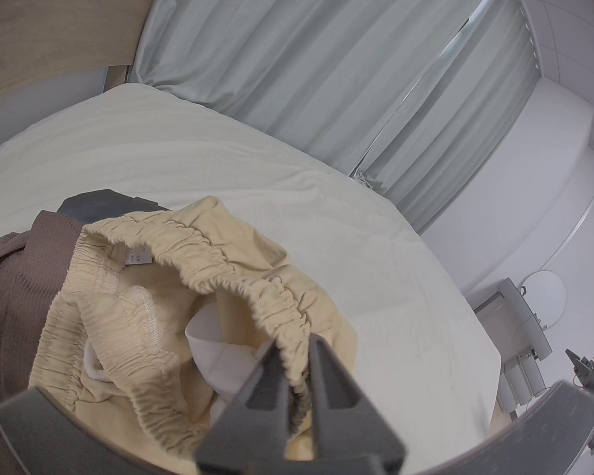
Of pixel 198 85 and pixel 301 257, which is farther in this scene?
pixel 198 85

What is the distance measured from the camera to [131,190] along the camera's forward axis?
0.224 m

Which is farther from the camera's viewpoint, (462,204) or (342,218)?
(462,204)

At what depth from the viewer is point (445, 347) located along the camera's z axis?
0.392 meters

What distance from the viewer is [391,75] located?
82.5cm

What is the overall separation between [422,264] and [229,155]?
89.2 cm

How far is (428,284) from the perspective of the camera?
2.077 feet

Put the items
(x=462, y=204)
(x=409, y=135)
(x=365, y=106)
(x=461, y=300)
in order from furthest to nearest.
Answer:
(x=462, y=204) > (x=409, y=135) > (x=365, y=106) > (x=461, y=300)

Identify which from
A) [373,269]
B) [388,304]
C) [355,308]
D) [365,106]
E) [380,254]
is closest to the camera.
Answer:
[355,308]

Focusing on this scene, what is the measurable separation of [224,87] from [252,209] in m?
0.777

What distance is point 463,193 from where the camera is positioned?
5.391ft

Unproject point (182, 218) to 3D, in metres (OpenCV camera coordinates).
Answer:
(-0.077, -0.013, 0.116)

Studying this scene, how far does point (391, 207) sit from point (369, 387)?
55.62 inches

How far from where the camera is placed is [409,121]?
1065 mm

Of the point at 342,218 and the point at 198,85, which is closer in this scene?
the point at 342,218

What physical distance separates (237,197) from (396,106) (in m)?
1.215

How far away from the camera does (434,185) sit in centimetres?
155.2

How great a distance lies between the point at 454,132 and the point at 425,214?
88.6 cm

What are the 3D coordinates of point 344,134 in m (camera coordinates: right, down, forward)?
(0.297, -0.643, 1.079)

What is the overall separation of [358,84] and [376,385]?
1.251m

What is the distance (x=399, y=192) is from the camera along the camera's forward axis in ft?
5.179

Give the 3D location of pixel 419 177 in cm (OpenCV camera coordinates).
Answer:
(107.9, -53.2, 146.4)

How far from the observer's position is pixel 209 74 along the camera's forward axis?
666 mm
